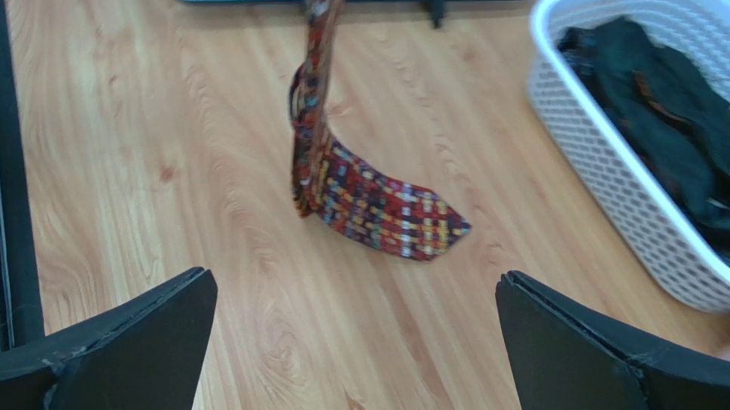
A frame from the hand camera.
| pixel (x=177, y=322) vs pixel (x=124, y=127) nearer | pixel (x=177, y=322) |
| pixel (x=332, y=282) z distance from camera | 41 cm |
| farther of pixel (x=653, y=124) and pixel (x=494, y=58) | pixel (x=494, y=58) |
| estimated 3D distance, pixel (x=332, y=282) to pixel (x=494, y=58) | 33 cm |
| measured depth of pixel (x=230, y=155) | 46 cm |
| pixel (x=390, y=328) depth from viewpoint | 39 cm |
